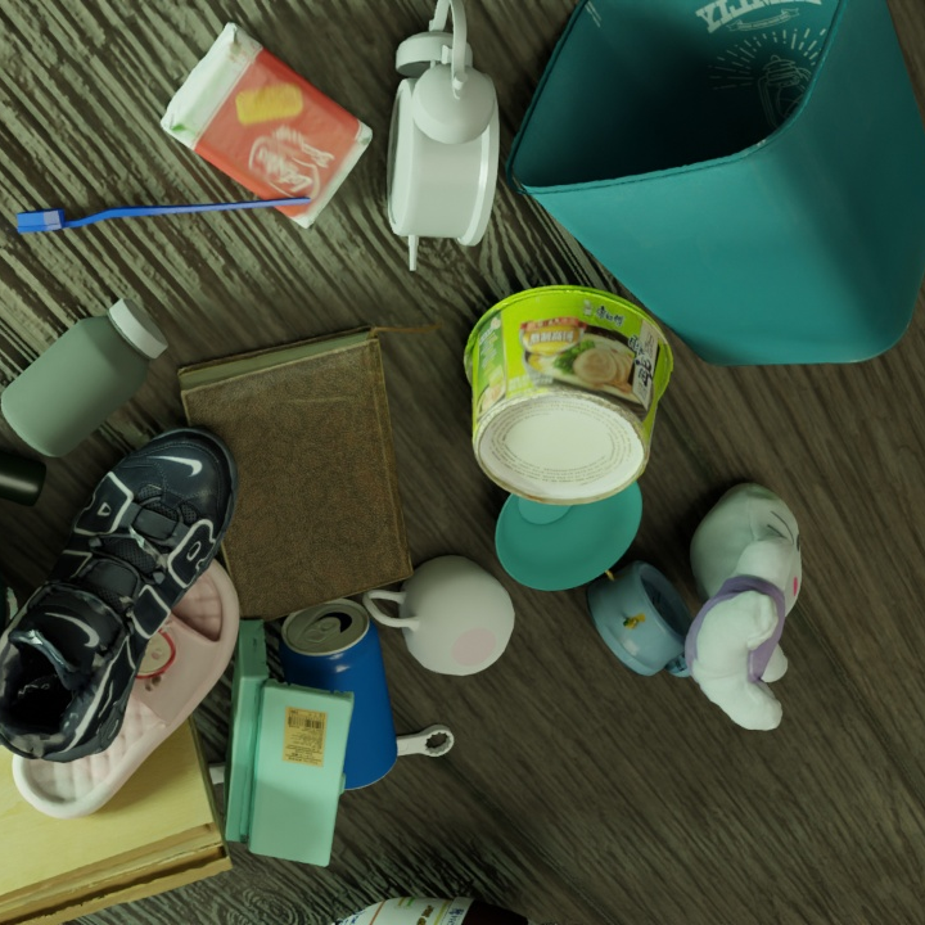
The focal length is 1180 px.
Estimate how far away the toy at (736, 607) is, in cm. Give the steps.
Opposite edges: (752, 483), (739, 726)
Actual span across the view ≈ 19.5 cm
Apparent span = √((752 - 739)² + (726 - 483)²) = 243 px
Depth = focal length · actual span / apparent span = 1180 · 19.5 / 243 = 94.7 cm
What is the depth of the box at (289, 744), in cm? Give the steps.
Opposite edges: (262, 622), (239, 842)
Actual span across the view ≈ 17.2 cm
Apparent span = √((262 - 239)² + (842 - 622)²) = 221 px
Depth = focal length · actual span / apparent span = 1180 · 17.2 / 221 = 91.8 cm
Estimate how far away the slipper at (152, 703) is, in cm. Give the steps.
Opposite edges: (29, 804), (237, 598)
Actual span across the view ≈ 21.4 cm
Apparent span = √((237 - 29)² + (804 - 598)²) = 293 px
Depth = focal length · actual span / apparent span = 1180 · 21.4 / 293 = 86.2 cm
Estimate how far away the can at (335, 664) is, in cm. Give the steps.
Opposite edges: (322, 603), (354, 789)
Actual span across the view ≈ 15.2 cm
Apparent span = √((354 - 322)² + (789 - 603)²) = 189 px
Depth = focal length · actual span / apparent span = 1180 · 15.2 / 189 = 94.9 cm
